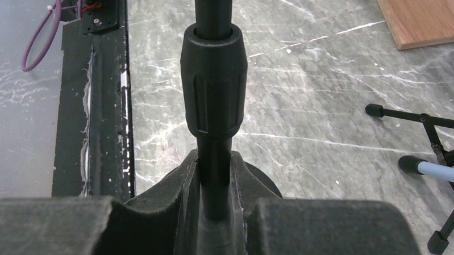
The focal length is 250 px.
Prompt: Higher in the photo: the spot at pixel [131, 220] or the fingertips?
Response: The fingertips are higher in the photo.

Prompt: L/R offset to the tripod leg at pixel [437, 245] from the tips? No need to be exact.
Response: Should be 22 cm to the right.

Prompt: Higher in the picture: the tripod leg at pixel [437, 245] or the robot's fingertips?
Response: The robot's fingertips are higher in the picture.

